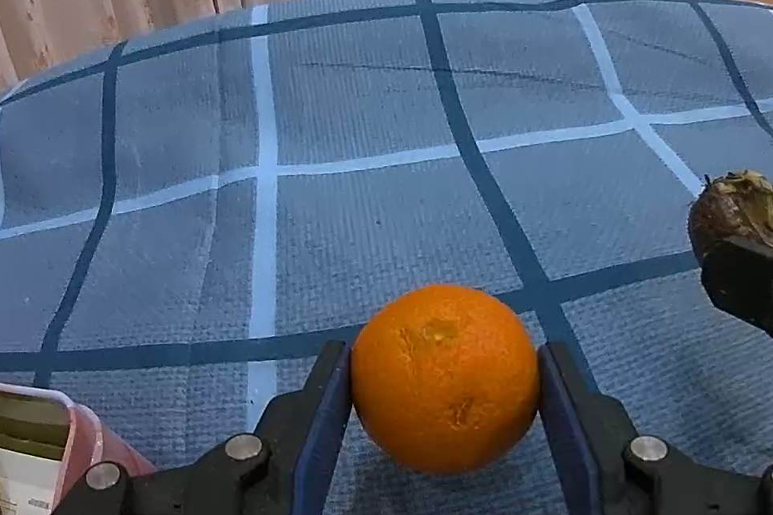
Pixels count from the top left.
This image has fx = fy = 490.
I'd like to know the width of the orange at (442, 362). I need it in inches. 1.7 inches
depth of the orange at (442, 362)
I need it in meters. 0.100 meters
